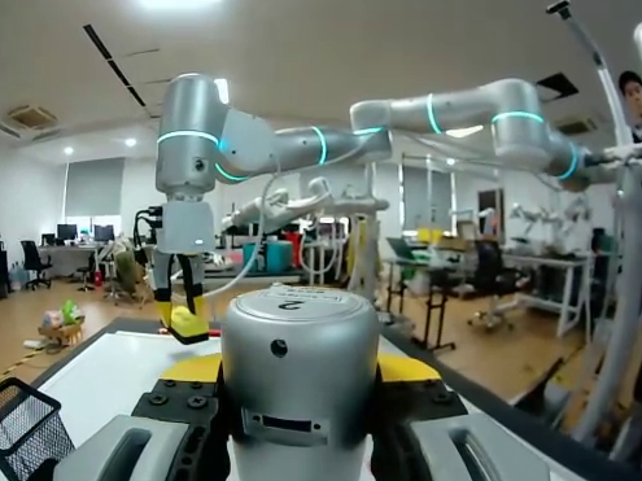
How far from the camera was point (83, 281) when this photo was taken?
3.68 metres

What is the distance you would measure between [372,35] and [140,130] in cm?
351.4

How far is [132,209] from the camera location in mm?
4304

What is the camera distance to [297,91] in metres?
2.94

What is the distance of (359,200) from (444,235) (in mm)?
3045

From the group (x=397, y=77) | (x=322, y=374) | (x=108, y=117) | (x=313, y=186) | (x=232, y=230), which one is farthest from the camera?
(x=108, y=117)

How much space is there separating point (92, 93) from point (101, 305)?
2705 mm

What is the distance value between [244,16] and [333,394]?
2.37 m

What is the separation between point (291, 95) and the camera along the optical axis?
10.004 feet

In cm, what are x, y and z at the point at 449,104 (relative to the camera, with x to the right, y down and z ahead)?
(28.9, -29.9, 50.8)

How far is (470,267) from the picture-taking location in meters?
2.99

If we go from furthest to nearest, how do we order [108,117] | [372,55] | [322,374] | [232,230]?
[108,117] → [372,55] → [232,230] → [322,374]

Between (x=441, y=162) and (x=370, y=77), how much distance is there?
2.75m

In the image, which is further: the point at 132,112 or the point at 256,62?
the point at 132,112

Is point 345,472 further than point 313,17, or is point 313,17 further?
point 313,17

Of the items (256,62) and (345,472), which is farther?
(256,62)

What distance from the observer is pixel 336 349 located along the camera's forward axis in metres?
0.07

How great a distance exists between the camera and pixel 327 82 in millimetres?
2734

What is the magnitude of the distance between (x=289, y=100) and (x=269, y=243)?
8.086 feet

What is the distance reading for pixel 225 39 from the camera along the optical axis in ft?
5.91

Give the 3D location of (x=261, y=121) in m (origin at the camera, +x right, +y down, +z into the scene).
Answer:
(-0.100, -0.205, 0.433)

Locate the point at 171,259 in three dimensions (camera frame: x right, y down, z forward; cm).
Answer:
(-23.0, 3.1, 38.1)

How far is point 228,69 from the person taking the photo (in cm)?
231.2
